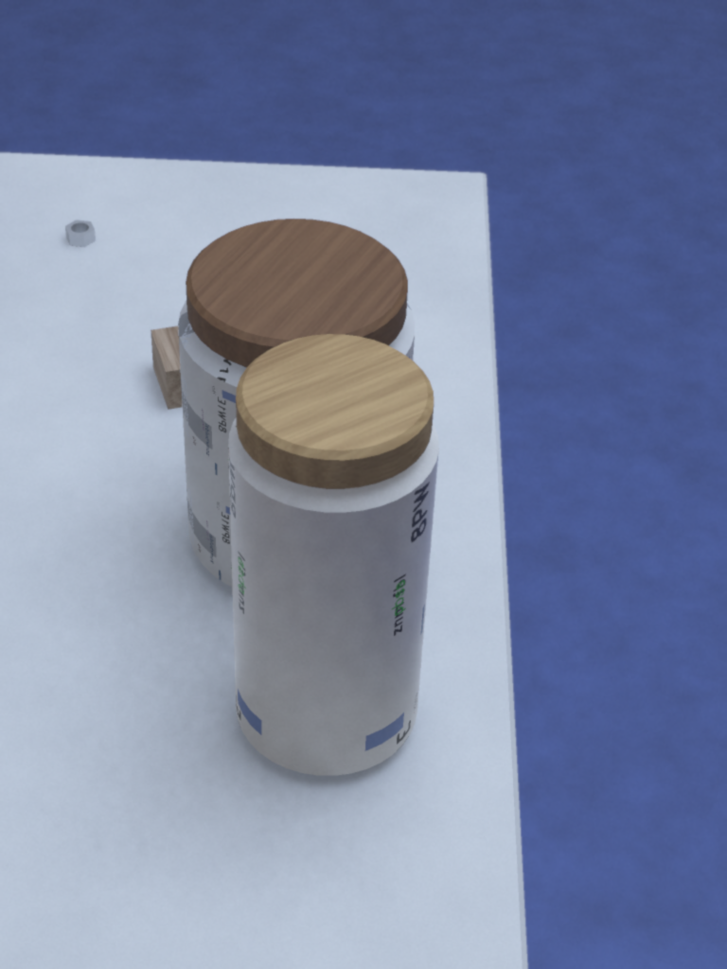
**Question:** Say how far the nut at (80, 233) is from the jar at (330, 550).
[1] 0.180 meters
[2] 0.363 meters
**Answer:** [2]

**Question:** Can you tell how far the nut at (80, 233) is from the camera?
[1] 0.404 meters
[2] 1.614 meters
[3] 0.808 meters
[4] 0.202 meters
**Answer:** [3]

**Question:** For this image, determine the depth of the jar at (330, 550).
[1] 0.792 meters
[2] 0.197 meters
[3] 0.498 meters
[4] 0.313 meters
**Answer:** [3]

